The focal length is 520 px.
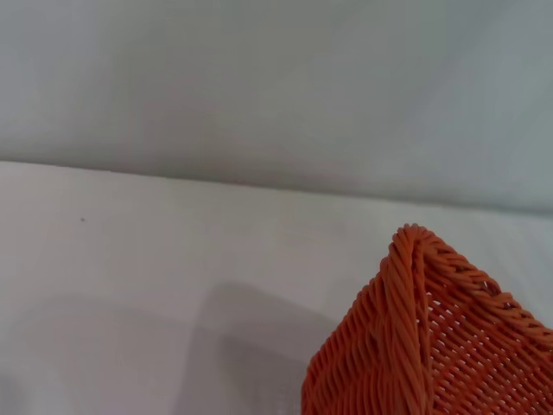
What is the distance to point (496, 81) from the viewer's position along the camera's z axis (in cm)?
40.9

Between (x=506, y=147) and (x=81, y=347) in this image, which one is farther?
(x=506, y=147)

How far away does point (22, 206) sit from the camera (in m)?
0.341

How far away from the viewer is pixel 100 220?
0.358 meters

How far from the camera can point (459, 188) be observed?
54.4 cm

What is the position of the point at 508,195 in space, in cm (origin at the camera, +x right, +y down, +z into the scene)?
(25.8, -1.5, 57.6)

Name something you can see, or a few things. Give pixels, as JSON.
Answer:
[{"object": "basket", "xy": [422, 346]}]

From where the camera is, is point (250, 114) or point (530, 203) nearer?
point (250, 114)

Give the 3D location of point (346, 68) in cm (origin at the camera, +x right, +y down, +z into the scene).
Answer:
(5.2, -9.8, 36.6)

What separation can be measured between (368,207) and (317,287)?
13.0cm

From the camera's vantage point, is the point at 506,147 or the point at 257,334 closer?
the point at 257,334

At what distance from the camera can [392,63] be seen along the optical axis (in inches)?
14.56

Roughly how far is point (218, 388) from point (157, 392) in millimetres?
37

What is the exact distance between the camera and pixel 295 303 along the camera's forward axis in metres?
0.388

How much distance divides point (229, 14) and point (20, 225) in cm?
18.3

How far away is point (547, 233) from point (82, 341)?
1.849 feet

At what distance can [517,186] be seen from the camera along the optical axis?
56.1cm

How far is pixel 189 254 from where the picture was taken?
14.67 inches
